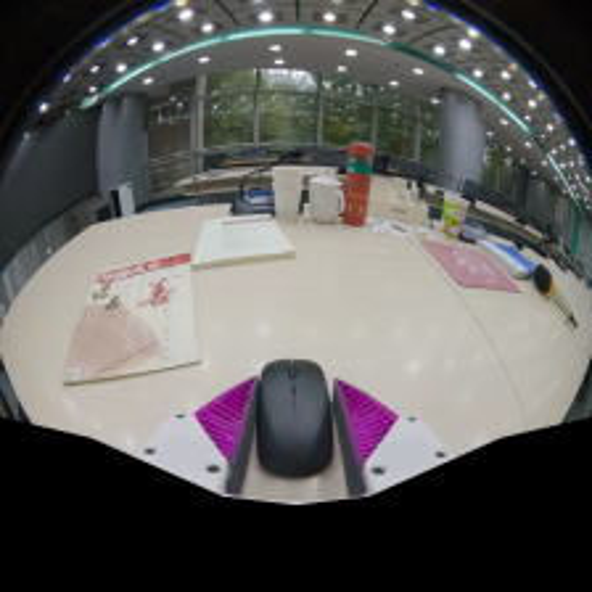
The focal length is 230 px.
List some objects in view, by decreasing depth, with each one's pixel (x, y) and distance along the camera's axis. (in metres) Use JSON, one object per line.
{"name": "beige box", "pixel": [389, 199], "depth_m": 0.655}
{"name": "white mug", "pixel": [326, 196], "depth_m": 0.527}
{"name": "red bottle", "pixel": [360, 154], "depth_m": 0.471}
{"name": "white book", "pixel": [252, 236], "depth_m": 0.461}
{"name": "pink mouse pad", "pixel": [466, 268], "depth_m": 0.423}
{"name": "white book", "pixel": [136, 318], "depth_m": 0.258}

